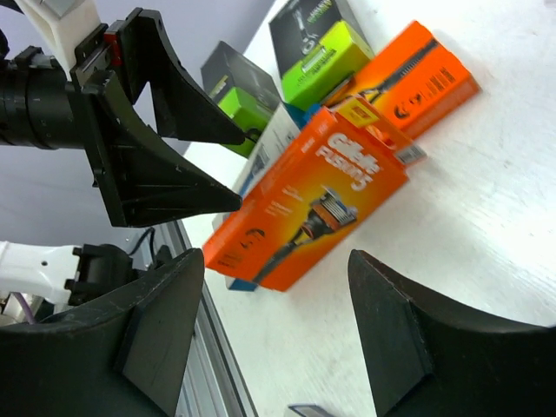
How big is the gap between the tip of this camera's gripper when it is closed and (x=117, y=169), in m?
0.110

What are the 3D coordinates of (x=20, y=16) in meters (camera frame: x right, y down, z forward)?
(-0.398, -0.298, 0.528)

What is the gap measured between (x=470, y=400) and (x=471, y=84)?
0.276 meters

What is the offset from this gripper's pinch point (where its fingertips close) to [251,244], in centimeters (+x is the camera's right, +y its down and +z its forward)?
(-1.9, 1.5, 15.7)

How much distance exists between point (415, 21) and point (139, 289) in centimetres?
34.8

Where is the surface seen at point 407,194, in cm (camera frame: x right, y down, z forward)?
(11.4, -1.1, 29.8)

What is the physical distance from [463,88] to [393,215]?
0.117 m

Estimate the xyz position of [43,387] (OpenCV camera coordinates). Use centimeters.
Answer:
(-3.8, 2.9, 5.5)

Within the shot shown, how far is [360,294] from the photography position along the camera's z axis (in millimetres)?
125

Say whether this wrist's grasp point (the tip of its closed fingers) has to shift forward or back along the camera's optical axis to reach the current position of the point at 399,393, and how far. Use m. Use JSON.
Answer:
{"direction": "back", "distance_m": 0.063}

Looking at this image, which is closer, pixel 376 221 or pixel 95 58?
pixel 95 58

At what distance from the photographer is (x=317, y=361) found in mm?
307

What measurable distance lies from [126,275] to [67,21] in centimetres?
38.6

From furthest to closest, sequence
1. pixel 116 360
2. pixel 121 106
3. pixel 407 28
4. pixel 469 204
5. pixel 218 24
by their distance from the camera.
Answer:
pixel 218 24 > pixel 407 28 > pixel 469 204 > pixel 121 106 > pixel 116 360

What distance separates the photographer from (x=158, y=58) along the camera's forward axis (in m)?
0.253

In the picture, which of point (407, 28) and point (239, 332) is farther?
point (239, 332)

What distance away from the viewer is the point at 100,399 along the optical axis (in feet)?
0.223

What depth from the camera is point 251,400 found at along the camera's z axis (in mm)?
350

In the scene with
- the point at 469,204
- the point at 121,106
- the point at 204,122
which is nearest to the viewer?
the point at 121,106

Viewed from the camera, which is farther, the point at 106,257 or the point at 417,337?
the point at 106,257

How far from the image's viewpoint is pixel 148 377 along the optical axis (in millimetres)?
90

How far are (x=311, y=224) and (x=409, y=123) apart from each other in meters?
0.121

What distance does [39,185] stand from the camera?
0.665m

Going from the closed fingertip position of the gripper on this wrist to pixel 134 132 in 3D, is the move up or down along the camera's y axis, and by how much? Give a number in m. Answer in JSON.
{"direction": "up", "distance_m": 0.059}

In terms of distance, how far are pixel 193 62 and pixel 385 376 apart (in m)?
0.688

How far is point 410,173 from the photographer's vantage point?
30.1cm

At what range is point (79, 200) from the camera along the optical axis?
71.1cm
